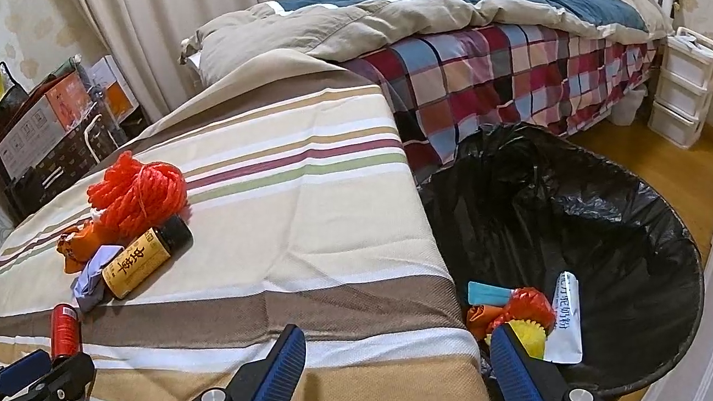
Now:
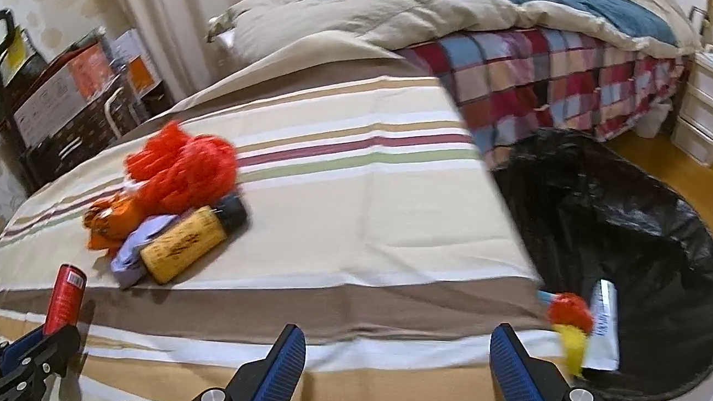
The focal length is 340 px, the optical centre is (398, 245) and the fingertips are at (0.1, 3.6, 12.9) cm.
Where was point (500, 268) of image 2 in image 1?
[408, 268]
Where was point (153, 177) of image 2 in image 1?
[111, 204]
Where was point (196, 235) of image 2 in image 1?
[141, 254]
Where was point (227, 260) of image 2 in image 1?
[171, 275]
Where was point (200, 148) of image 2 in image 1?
[149, 175]
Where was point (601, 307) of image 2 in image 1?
[563, 300]
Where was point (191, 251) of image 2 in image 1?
[141, 270]
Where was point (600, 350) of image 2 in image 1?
[564, 344]
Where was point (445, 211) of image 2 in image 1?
[362, 216]
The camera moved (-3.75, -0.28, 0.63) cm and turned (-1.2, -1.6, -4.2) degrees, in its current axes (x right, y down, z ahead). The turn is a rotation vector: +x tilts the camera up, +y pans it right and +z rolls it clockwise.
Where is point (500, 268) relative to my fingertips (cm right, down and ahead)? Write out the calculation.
Same point in image 1: (408, 268)
Lens distortion: small
Without the rotation = (408, 268) rotated by (1.2, 1.6, 4.2) degrees = (416, 262)
Parallax in x = 416 − 500 = -84 px
Pixels from centre = 416 − 398 = 18 px
Depth = (focal length × move right − pixels from centre × move ahead) ÷ parallax = (340 × (-3.75) − 18 × 0.63) ÷ (-84) = (-1275 − 11.34) ÷ (-84) = -1286.34 ÷ (-84) = 15.3 cm
Right of the camera ≈ 4.8 cm
Down from the camera ≈ 1.1 cm
Offset = (right, down, depth) − fingertips = (4.8, 1.1, 15.3) − (0.1, 3.6, 12.9) = (4.7, -2.5, 2.4) cm
Would the fingertips close on that exact spot? no
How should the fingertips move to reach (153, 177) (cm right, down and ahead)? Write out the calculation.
Same point in image 1: (111, 204)
Lens distortion: too large to triangulate
Estimated depth ≈ 17.0 cm
Right of the camera ≈ -15.5 cm
Down from the camera ≈ -4.3 cm
Offset = (right, down, depth) − fingertips = (-15.5, -4.3, 17.0) − (0.1, 3.6, 12.9) = (-15.6, -7.9, 4.1) cm
Would the fingertips close on that exact spot? no
